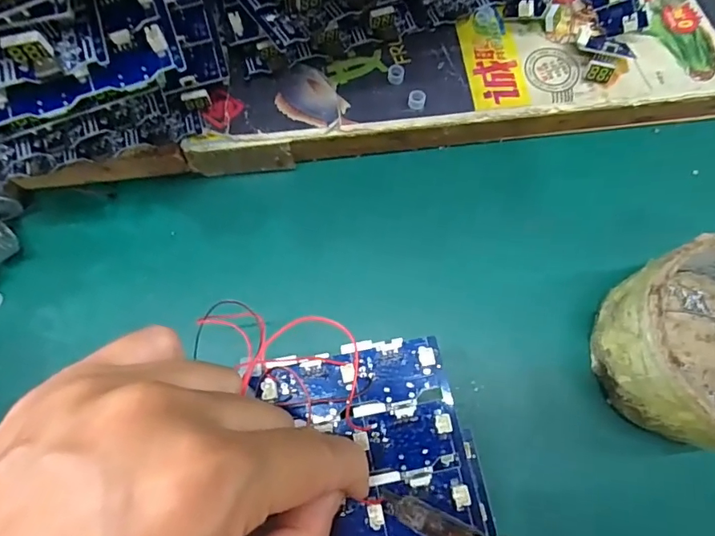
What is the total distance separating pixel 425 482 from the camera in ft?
0.559

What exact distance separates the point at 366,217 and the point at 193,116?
0.101 meters

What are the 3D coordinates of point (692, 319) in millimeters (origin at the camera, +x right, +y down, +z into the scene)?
(160, 25, 228)

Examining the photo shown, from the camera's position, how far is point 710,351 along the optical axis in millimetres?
224

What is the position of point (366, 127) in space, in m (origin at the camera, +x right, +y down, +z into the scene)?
(0.005, -0.071, 0.242)

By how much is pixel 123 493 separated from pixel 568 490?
0.637 ft

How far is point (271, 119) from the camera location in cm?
24.4

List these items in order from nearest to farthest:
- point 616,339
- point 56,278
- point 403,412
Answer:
point 403,412
point 616,339
point 56,278

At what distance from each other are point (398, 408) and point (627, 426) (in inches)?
4.64

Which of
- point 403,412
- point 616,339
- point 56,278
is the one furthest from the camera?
point 56,278

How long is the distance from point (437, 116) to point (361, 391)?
0.143 metres

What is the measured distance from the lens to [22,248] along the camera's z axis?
24.9cm

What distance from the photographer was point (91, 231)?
0.252 m

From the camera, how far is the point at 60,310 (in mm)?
239

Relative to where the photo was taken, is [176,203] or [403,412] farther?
[176,203]

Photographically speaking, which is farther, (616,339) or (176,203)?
(176,203)

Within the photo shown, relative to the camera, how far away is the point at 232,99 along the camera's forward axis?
247 millimetres

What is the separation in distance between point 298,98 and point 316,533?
19.9 cm

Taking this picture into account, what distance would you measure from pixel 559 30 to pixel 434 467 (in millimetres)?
235

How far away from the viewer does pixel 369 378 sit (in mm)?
182

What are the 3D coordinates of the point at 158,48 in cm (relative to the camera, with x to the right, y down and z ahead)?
(-7.3, -8.1, 17.6)

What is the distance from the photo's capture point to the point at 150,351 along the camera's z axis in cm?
14.0
